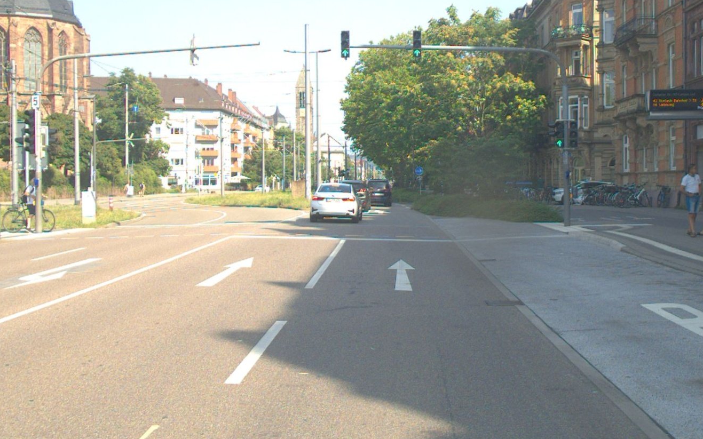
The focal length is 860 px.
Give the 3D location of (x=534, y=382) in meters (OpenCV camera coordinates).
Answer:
(1.44, 1.22, 6.78)

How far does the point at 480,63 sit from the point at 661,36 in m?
25.2

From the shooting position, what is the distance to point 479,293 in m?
12.4

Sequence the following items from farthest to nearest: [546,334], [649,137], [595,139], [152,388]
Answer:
[595,139], [649,137], [546,334], [152,388]

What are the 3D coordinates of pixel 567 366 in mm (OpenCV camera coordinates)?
(1863, 1205, 7393)

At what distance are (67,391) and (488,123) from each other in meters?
66.3

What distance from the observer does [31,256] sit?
18.7 metres

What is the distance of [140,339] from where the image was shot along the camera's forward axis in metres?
8.54

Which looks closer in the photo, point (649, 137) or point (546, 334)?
point (546, 334)

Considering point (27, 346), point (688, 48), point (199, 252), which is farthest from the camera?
point (688, 48)

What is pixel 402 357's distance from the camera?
7.70 metres

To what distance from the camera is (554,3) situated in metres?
67.1

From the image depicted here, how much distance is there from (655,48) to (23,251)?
107ft

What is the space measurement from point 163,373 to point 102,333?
202 centimetres

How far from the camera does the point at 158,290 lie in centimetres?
1214

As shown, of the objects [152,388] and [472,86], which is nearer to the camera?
[152,388]

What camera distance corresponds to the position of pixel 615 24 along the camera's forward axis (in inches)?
1948

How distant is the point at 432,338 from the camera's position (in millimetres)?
8752

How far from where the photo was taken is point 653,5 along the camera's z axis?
43213mm

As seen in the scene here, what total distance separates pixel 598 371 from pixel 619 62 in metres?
44.3

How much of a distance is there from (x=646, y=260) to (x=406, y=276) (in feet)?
15.3

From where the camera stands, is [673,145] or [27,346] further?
[673,145]

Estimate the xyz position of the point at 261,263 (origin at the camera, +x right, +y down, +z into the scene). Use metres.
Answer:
(-1.66, 0.78, 16.13)
